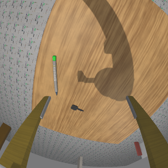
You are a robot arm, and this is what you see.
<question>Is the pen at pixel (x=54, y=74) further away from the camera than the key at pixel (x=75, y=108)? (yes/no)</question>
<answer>No</answer>
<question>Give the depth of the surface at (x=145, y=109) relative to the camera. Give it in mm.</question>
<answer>369</answer>
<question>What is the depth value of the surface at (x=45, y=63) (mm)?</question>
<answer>287</answer>
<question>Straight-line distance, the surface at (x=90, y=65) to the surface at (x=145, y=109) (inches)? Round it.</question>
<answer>13</answer>
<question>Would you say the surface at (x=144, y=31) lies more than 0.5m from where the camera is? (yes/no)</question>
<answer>No</answer>
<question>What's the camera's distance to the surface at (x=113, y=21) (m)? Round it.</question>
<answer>0.21</answer>
